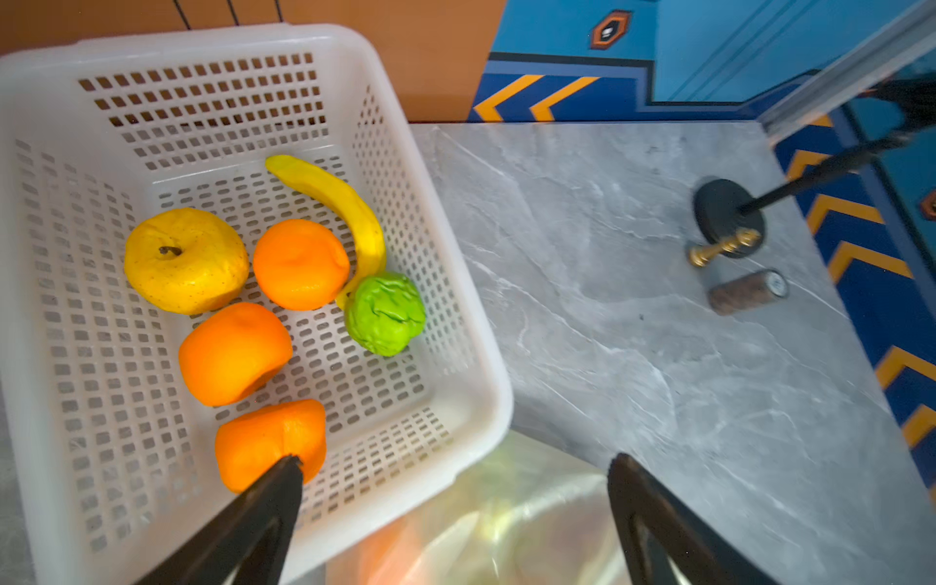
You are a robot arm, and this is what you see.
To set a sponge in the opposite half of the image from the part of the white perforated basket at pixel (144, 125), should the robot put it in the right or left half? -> Right
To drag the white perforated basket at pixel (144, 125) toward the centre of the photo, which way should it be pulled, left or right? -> Right
